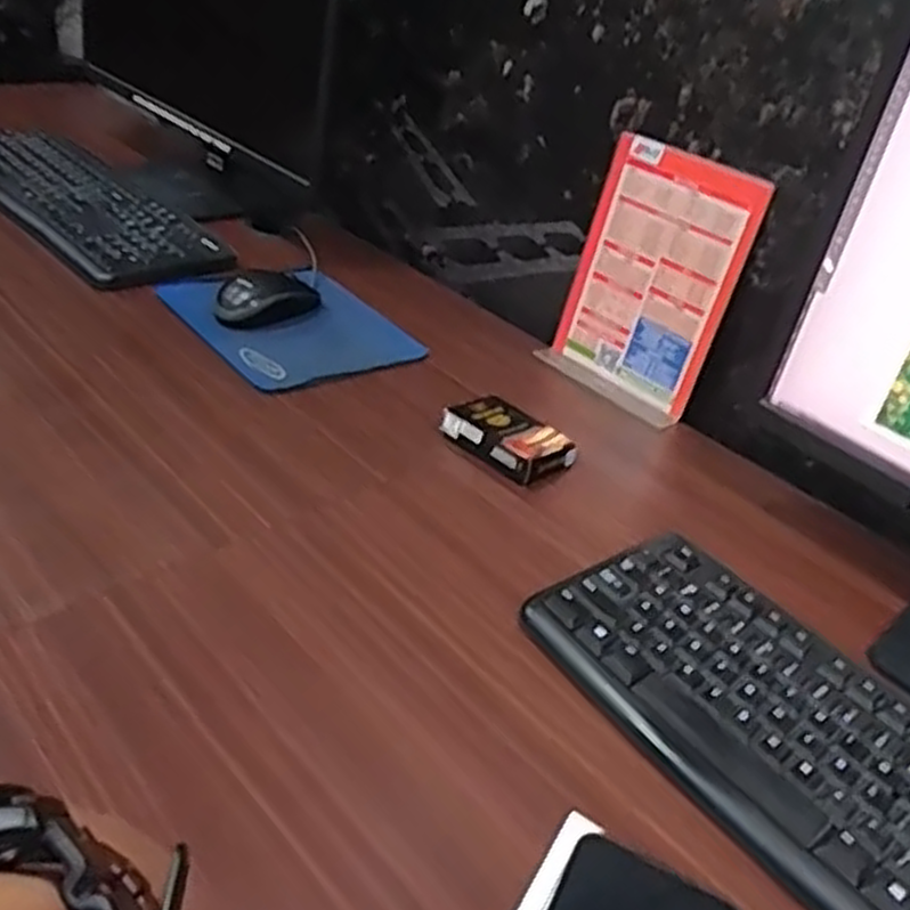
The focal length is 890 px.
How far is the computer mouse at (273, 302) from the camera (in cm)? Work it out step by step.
Edges: (214, 299), (321, 299)
Real span ≈ 9.7 cm
Apparent span = 321 - 214 = 107 px
Depth = focal length · real span / apparent span = 890 · 9.7 / 107 = 80.7 cm
